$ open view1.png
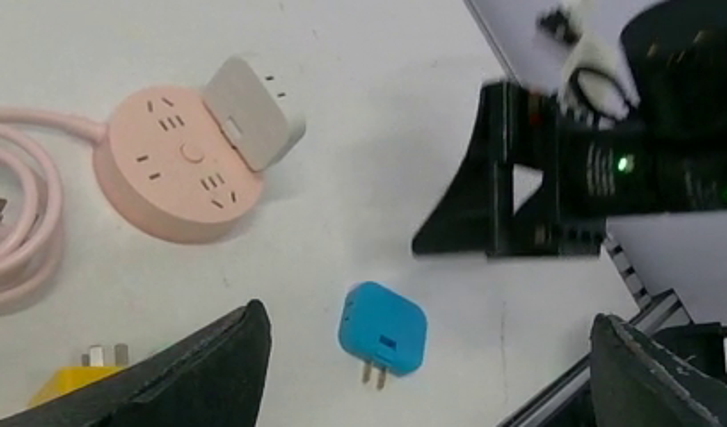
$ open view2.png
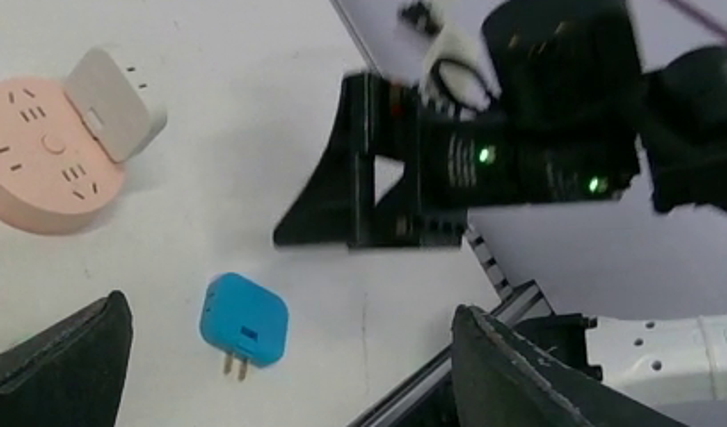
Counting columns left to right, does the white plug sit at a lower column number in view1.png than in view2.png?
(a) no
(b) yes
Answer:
(a) no
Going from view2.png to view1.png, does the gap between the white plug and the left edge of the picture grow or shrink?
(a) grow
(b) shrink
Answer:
(a) grow
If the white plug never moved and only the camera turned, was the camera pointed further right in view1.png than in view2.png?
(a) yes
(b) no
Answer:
(b) no
